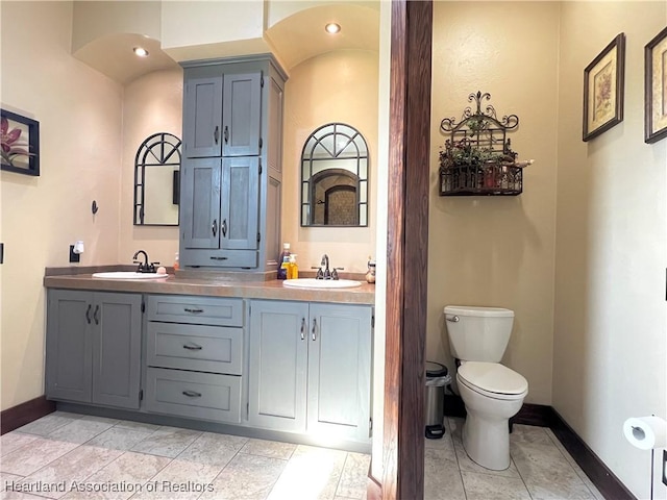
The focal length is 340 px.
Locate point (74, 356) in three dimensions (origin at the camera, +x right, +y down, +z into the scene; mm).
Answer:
(-1659, 684, 2172)

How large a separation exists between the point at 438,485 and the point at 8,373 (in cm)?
249

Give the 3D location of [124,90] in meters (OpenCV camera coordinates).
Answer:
(-1.73, -1.32, 2.81)

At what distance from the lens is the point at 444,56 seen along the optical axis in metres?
2.29

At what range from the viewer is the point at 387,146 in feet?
4.46

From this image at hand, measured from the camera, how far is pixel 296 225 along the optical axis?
2520 millimetres

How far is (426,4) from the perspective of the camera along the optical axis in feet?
4.15

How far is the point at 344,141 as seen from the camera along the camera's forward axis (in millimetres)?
2424

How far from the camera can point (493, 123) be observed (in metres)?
2.23

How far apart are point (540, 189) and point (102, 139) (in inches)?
125

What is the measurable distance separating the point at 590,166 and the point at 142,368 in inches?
109

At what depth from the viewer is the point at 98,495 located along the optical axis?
1488 millimetres

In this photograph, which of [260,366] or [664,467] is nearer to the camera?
[664,467]

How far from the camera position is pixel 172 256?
2723mm

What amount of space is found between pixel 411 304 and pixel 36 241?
2373 mm

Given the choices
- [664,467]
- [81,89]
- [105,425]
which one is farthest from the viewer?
[81,89]

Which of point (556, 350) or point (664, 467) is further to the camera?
point (556, 350)

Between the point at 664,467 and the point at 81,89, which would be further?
the point at 81,89

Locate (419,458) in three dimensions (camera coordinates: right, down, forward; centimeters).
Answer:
(33, 80, 130)

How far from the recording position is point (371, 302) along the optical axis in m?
1.77

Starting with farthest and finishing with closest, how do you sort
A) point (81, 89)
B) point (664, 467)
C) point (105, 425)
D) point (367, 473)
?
point (81, 89)
point (105, 425)
point (367, 473)
point (664, 467)

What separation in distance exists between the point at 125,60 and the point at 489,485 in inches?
140

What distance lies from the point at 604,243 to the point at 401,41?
4.38 feet
